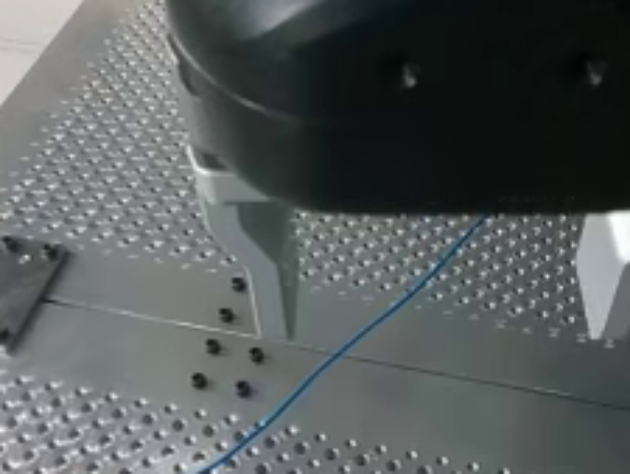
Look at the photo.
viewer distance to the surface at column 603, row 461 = 533 mm.
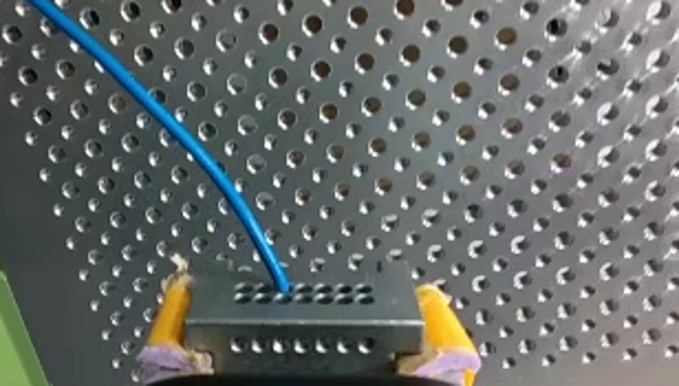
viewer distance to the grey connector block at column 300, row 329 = 114 mm.
